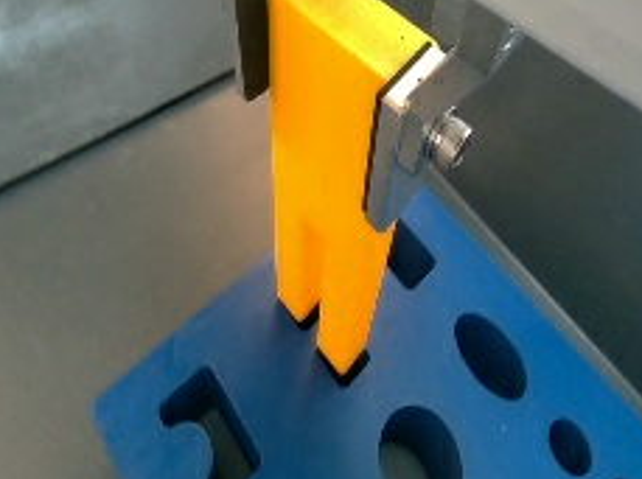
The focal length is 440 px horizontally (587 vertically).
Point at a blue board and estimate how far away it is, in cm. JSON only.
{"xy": [475, 435], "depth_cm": 22.9}
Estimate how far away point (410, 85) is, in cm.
10.8
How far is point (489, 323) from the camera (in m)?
0.263
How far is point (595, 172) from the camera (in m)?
0.294
